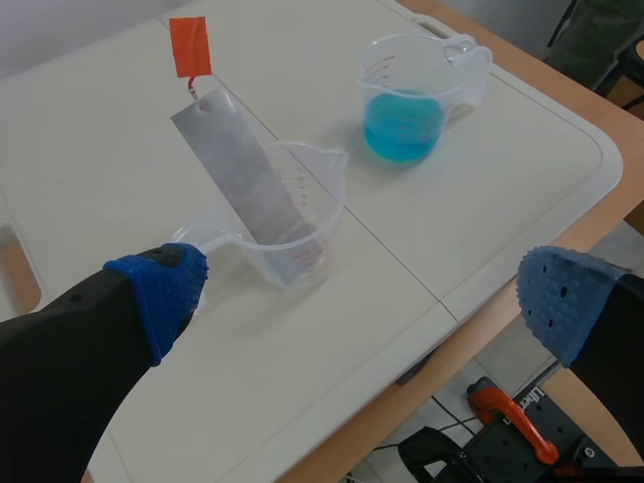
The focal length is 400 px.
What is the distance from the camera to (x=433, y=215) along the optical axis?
0.362 m

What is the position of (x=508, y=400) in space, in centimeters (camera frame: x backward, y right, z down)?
(-45.2, 21.1, 17.5)

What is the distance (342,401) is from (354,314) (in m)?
0.068

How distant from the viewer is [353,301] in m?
0.323

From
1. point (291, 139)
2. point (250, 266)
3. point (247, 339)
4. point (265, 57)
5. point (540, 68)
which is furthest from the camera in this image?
point (540, 68)

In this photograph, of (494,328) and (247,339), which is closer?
(247,339)

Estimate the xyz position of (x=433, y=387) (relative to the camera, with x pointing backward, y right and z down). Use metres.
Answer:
(-0.498, 0.136, 0.175)

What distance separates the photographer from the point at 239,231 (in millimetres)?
293

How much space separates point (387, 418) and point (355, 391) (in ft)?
0.744

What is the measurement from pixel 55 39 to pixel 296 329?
0.621 meters

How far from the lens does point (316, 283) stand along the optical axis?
331 millimetres

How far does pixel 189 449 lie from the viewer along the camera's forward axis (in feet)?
0.889

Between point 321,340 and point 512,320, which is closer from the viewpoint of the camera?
point 321,340

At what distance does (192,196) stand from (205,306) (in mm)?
118

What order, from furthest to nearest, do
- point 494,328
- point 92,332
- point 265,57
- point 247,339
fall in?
point 494,328, point 265,57, point 247,339, point 92,332

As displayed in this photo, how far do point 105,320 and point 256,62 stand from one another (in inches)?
18.59

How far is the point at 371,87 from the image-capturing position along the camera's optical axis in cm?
34.8

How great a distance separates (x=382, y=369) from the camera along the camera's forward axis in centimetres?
29.5

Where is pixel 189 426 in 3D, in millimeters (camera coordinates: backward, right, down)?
(-278, -96, 126)

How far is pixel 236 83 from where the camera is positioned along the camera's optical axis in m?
0.463

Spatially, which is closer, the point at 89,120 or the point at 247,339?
the point at 247,339

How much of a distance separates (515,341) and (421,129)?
87.6cm

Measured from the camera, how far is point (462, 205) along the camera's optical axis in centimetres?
36.8
